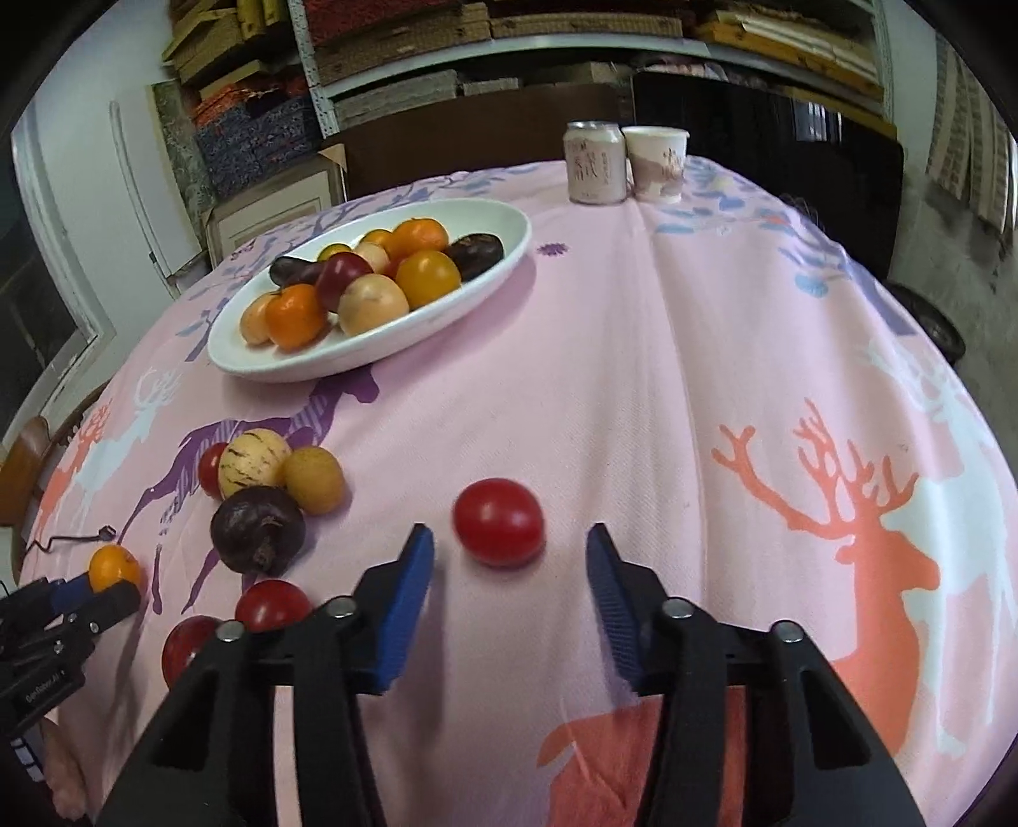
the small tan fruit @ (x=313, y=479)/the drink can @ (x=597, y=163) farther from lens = the drink can
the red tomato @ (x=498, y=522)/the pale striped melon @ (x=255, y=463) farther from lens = the pale striped melon
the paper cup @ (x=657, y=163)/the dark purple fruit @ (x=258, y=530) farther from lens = the paper cup
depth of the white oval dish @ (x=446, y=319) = 8 inches
